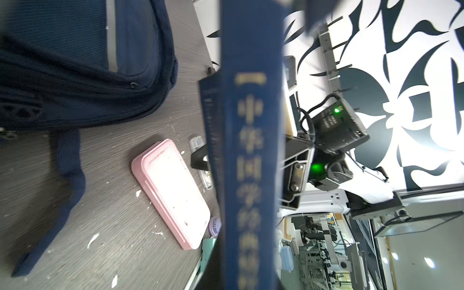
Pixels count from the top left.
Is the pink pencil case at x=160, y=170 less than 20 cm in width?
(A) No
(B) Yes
(B) Yes
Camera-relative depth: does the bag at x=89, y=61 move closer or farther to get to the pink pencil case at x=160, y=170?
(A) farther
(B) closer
(A) farther
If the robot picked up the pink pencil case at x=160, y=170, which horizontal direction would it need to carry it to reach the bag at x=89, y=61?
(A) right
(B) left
(B) left
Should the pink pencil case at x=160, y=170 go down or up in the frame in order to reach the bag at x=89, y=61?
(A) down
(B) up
(B) up
